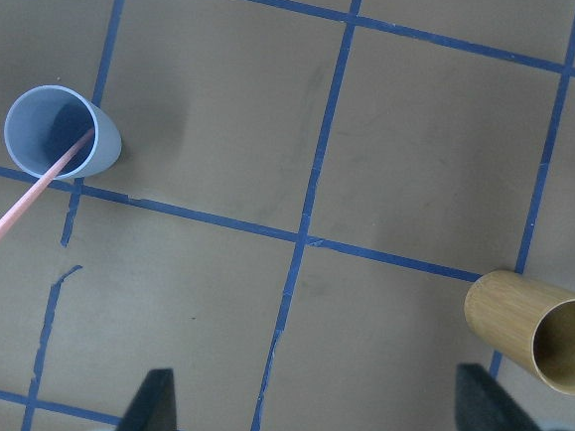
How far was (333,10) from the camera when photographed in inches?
19.07

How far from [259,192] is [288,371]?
19.7 cm

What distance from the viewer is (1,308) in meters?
0.49

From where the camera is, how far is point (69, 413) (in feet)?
1.65

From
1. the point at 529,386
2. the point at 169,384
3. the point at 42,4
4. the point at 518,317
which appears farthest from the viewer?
the point at 529,386

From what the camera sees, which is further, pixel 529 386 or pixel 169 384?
pixel 529 386

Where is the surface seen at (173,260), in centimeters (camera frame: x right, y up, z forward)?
(-12.3, -4.9, 49.5)

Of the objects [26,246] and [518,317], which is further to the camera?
[26,246]

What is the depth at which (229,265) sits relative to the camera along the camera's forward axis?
0.50 meters

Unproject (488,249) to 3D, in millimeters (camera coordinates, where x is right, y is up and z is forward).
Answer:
(215, -37, 501)

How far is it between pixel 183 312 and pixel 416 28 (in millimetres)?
391

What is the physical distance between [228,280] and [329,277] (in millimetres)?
108

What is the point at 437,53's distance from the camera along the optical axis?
48.9 cm

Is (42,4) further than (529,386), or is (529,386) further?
(529,386)

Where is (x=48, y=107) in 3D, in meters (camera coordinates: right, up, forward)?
(-0.219, 0.099, 0.417)

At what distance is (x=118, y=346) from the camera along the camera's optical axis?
0.50m

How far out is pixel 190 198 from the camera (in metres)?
0.49

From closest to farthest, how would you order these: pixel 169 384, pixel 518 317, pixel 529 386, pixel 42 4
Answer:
pixel 169 384 → pixel 518 317 → pixel 42 4 → pixel 529 386

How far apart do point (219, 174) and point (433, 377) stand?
31.9 cm

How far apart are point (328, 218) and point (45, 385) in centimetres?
35.8

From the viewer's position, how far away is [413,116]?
49.2 cm

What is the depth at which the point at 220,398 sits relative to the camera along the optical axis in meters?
0.50

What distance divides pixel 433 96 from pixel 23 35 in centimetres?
43.9
